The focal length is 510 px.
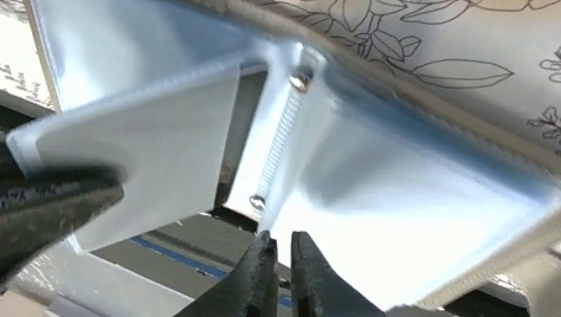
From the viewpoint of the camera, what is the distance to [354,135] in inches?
4.97

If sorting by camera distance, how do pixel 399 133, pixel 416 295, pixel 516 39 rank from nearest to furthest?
pixel 516 39
pixel 399 133
pixel 416 295

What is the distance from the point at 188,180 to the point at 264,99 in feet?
0.122

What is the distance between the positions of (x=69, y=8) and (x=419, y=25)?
0.296ft

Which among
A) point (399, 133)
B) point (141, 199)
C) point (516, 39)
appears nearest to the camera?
point (516, 39)

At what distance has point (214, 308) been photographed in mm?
89

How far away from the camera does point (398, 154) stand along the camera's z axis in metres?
0.125

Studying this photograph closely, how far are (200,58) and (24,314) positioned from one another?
555mm

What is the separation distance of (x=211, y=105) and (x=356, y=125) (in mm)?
36

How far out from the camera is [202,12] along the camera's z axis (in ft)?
0.404

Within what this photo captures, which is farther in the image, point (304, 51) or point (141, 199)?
point (141, 199)

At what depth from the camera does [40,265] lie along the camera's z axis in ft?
1.415

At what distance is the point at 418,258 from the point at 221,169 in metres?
0.068

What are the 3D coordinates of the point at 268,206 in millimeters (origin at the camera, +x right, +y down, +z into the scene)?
(-4, 17, 184)

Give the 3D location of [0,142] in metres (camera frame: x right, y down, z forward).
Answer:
(-0.062, -0.003, 0.114)

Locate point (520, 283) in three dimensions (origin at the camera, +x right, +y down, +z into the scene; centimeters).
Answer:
(7.7, 4.0, 16.1)

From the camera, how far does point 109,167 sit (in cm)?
12.7

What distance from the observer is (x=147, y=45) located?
0.438 feet

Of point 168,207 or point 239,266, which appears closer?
point 239,266

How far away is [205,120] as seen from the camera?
0.132m

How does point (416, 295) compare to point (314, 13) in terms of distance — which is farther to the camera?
point (416, 295)

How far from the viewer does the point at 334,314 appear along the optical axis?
8.5cm
